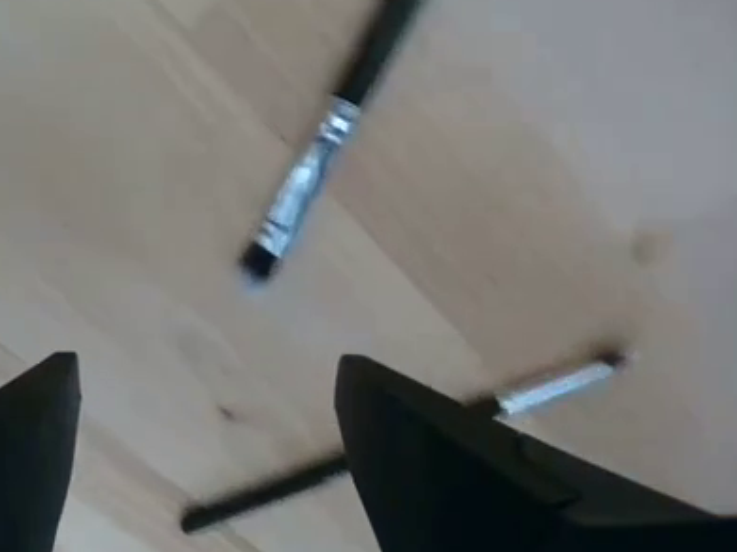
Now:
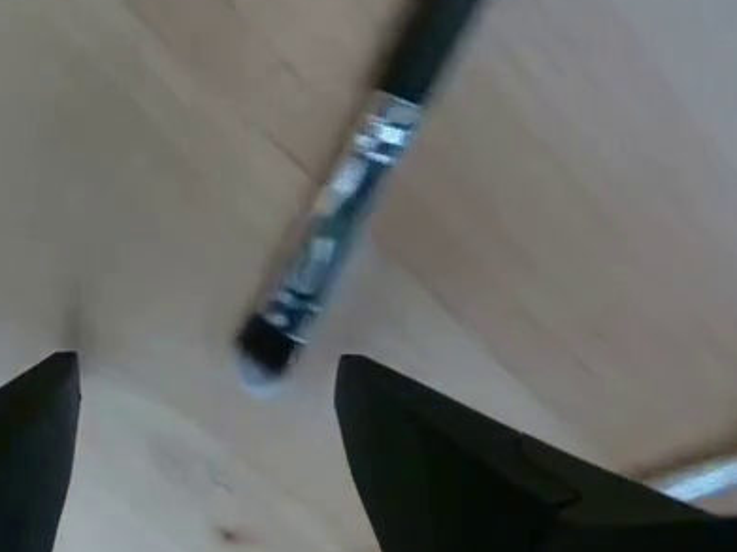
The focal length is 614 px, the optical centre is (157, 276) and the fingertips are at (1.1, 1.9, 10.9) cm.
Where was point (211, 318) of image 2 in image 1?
[218, 240]
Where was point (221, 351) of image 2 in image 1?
[227, 265]
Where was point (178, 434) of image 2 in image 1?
[192, 327]
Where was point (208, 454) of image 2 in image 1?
[215, 345]
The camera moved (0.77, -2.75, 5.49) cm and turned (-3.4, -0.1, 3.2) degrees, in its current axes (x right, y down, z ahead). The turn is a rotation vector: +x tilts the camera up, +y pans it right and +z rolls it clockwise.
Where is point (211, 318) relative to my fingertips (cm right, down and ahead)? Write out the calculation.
In image 1: (218, 240)
Lens distortion: small
Without the rotation = (218, 240) rotated by (3.4, 0.1, -3.2) degrees = (216, 200)
Disparity in y = 200 - 318 = -118 px
Pixels from centre = 200 - 276 = -76 px
Depth = (focal length * move down - pixels from centre * move ahead) / disparity = (614 * (-2.75) - (-76) * 5.49) / (-118) = (-1688.5 - (-417.24)) / (-118) = -1271.26 / (-118) = 10.8 cm
Right of the camera = (x - centre x) * depth / focal length = (211 - 157) * 10.8 / 614 = 0.9 cm
Down from the camera = (y - centre y) * depth / focal length = (318 - 276) * 10.8 / 614 = 0.7 cm
Offset = (right, down, depth) - fingertips = (0.9, 0.7, 10.8) - (1.1, 1.9, 10.9) = (-0.2, -1.2, -0.1) cm
Is that point where the fingertips would close? maybe
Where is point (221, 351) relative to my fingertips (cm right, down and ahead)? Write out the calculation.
In image 1: (227, 265)
Lens distortion: small
Without the rotation = (227, 265) rotated by (3.4, 0.1, -3.2) degrees = (227, 225)
Disparity in y = 225 - 351 = -126 px
Pixels from centre = 225 - 276 = -51 px
Depth = (focal length * move down - pixels from centre * move ahead) / disparity = (614 * (-2.75) - (-51) * 5.49) / (-126) = (-1688.5 - (-279.99)) / (-126) = -1408.51 / (-126) = 11.2 cm
Right of the camera = (x - centre x) * depth / focal length = (221 - 157) * 11.2 / 614 = 1.2 cm
Down from the camera = (y - centre y) * depth / focal length = (351 - 276) * 11.2 / 614 = 1.4 cm
Offset = (right, down, depth) - fingertips = (1.2, 1.4, 11.2) - (1.1, 1.9, 10.9) = (0.1, -0.5, 0.3) cm
Is that point where the fingertips would close? yes
